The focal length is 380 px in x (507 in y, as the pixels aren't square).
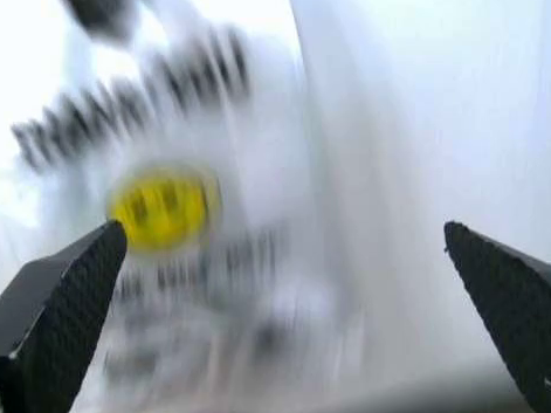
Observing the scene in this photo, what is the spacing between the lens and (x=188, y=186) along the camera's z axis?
0.368 m

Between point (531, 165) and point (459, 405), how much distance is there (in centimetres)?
25.1

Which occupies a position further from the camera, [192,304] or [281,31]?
[192,304]

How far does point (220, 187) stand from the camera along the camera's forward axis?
0.367 meters

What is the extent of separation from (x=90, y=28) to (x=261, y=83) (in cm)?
16.1

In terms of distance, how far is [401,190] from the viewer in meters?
0.423

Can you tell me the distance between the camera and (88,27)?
338mm

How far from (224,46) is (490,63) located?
256mm

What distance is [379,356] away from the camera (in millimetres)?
496

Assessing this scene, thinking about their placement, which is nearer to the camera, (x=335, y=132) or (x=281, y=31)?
(x=281, y=31)

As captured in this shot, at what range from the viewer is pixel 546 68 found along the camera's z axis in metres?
0.388

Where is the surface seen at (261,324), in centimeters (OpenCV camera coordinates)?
(-1.5, 9.2, 39.3)

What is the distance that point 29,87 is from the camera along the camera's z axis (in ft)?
1.141

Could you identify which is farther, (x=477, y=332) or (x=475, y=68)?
(x=477, y=332)

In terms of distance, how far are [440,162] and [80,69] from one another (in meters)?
0.366

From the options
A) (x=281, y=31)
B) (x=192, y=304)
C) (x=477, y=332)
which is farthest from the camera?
(x=477, y=332)

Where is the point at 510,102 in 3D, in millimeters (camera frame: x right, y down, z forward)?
(231, -77, 398)

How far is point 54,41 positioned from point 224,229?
206 mm

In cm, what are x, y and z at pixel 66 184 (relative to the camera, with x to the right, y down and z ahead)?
(-21.1, -1.7, 36.8)

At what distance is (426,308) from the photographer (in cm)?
47.1

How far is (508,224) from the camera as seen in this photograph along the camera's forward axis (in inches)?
17.27

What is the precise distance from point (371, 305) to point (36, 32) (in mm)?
420

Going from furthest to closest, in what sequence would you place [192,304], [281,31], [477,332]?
1. [477,332]
2. [192,304]
3. [281,31]
